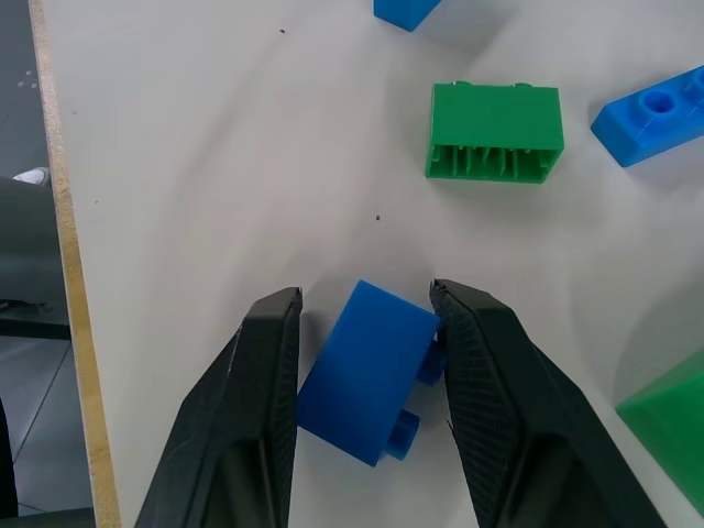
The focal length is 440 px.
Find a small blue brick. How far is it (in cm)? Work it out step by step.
Pixel: (353, 395)
Opposite edges: (340, 448), (412, 304)
Size in pixels = √((412 − 340)² + (448 − 304)²) = 161 px
Real size ≈ 3.2 cm
Depth = focal length × real size ÷ size in pixels = 440 × 3.2 ÷ 161 = 8.7 cm
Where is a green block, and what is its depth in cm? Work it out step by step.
Pixel: (492, 132)
Opposite edges: (430, 128), (562, 135)
Size in pixels = √((562 − 430)² + (135 − 128)²) = 132 px
Real size ≈ 3.2 cm
Depth = focal length × real size ÷ size in pixels = 440 × 3.2 ÷ 132 = 10.7 cm
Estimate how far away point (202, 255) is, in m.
0.12
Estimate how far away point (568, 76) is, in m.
0.13
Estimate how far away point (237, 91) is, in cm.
14.1
